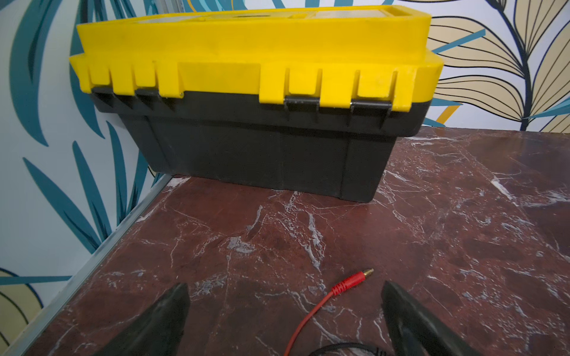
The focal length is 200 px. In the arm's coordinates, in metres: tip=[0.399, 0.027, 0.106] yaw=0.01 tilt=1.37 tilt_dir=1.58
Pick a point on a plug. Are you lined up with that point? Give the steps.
Plug: pixel (351, 281)
Where the gripper would land, going straight down: (285, 348)
Gap right in the picture: about 0.060 m
Gap up in the picture: about 0.044 m
Picture right, in the arm's axes = (cos(yaw), sin(yaw)) = (cos(0.01), sin(0.01)) = (1.000, 0.010)
Picture up, in the arm's axes = (-sin(yaw), cos(yaw)) = (-0.010, 1.000)
Move = gap right * picture right + gap up * picture up = 0.060 * (1.000, 0.010) + 0.044 * (-0.010, 1.000) = (0.060, 0.045) m
New position = tip + move = (0.399, 0.027) + (0.060, 0.045) = (0.459, 0.072) m
Length of the move = sqrt(0.060^2 + 0.045^2) = 0.075 m
Lined up (within 0.02 m)? 0.075 >= 0.02, so no
